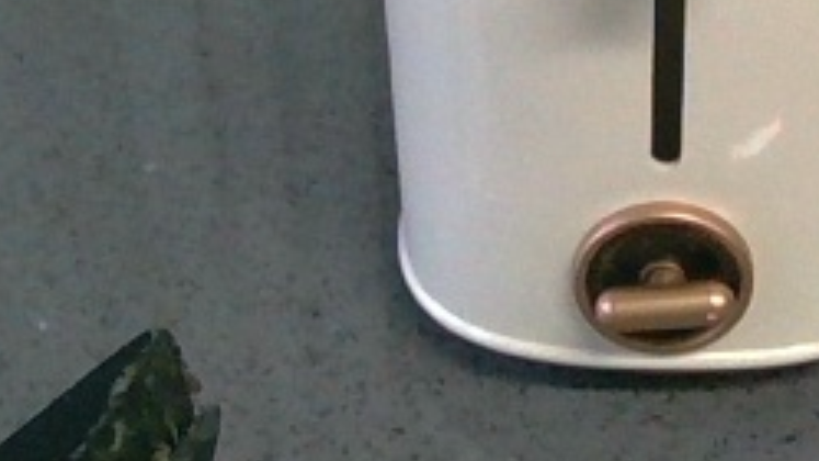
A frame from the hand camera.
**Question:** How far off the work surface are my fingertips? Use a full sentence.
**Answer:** To bring its tips level with the work surface, the hand must descend 15.1 cm.

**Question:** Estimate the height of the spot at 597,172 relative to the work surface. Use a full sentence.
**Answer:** Measured up from the work surface, the spot at 597,172 is at 6.9 cm.

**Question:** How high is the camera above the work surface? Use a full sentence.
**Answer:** The camera is 22.0 cm above the work surface.

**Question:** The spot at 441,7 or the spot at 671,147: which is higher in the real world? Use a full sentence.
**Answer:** The one that's higher is the spot at 441,7.

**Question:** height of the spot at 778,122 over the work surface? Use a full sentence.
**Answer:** Measured up from the work surface, the spot at 778,122 is at 7.9 cm.

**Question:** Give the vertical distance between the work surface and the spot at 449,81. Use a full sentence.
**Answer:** The spot at 449,81 is 8.5 cm above the work surface.

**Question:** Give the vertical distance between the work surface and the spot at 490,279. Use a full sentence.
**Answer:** The spot at 490,279 is 3.7 cm above the work surface.

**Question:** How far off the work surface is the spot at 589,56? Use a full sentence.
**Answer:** The spot at 589,56 is 9.6 cm above the work surface.

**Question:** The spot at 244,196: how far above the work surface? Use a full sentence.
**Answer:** Relative to the work surface, the height of the spot at 244,196 is 0.0 cm.

